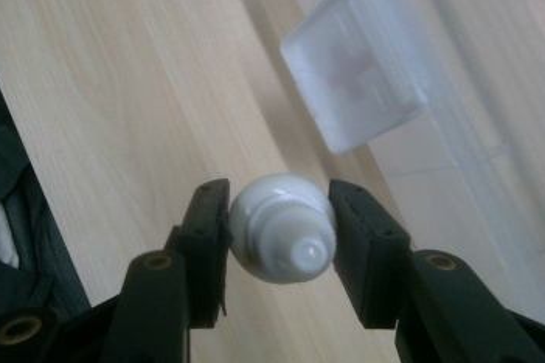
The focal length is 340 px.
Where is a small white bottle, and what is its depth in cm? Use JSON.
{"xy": [281, 221], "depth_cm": 7.9}
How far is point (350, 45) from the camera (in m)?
0.157
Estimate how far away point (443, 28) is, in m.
0.232
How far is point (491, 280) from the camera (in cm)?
22.7
